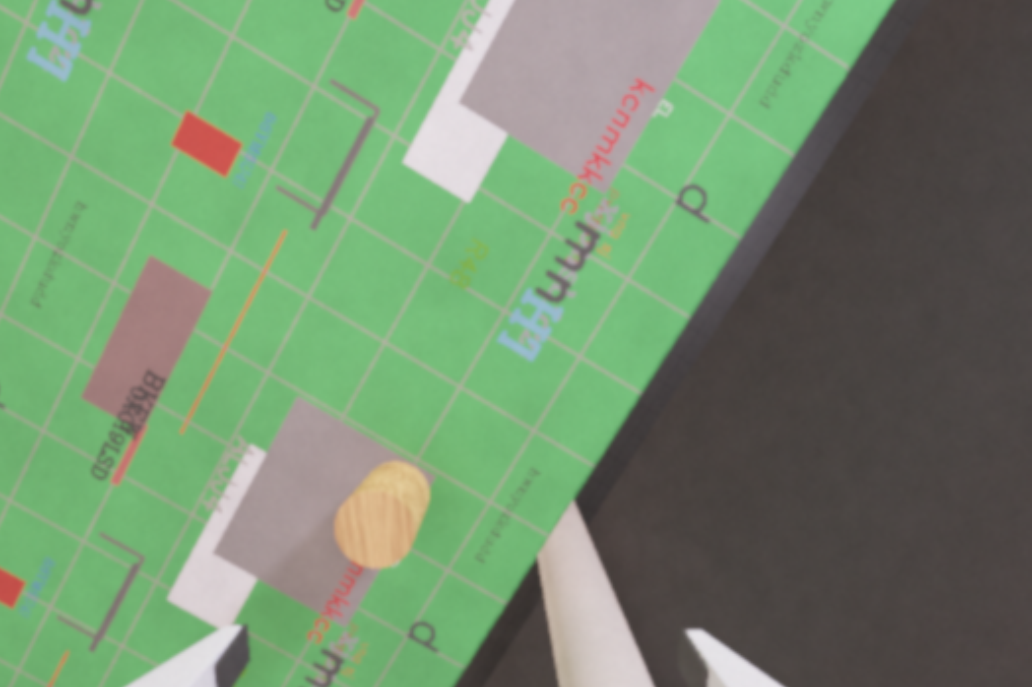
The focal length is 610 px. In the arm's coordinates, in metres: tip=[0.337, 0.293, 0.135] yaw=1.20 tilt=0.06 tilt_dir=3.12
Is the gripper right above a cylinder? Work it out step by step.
Cylinder: at (383, 514)
Where the gripper would land: (483, 463)
Gap right in the image ≈ -0.042 m
Gap up in the image ≈ -0.011 m
Image right, in the arm's axes = (cos(yaw), sin(yaw)) = (cos(1.20), sin(1.20)) = (0.362, 0.932)
Image up, in the arm's axes = (-sin(yaw), cos(yaw)) = (-0.932, 0.362)
Move = gap right * image right + gap up * image up = -0.042 * (0.362, 0.932) + (-0.011) * (-0.932, 0.362) = (-0.005, -0.043) m
Target = tip + move = (0.337, 0.293) + (-0.005, -0.043) = (0.332, 0.250) m
Length of the move = sqrt((-0.005)^2 + (-0.043)^2) = 0.043 m
Lined up (within 0.02 m)? 0.043 >= 0.02, so no
